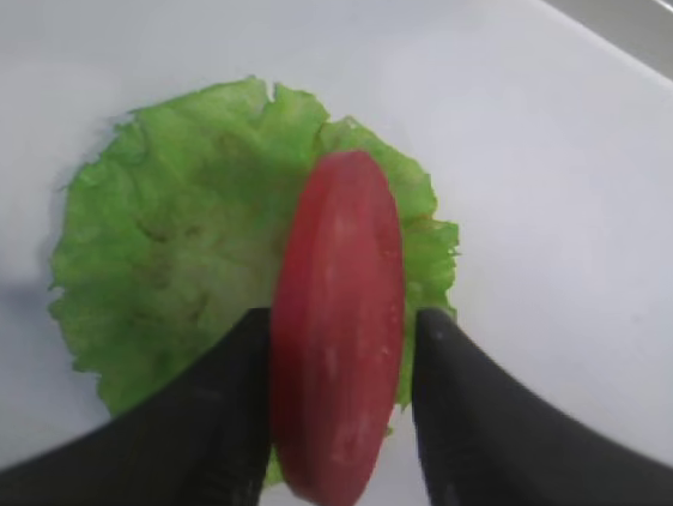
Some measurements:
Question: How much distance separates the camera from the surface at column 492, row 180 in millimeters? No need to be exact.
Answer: 202 mm

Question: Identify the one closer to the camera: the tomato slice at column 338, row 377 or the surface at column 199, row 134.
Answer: The tomato slice at column 338, row 377

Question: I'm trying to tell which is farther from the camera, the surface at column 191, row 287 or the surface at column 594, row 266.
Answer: The surface at column 594, row 266

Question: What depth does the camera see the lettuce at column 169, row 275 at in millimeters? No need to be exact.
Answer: 172 mm

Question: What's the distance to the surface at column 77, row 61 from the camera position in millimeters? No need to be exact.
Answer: 183 mm

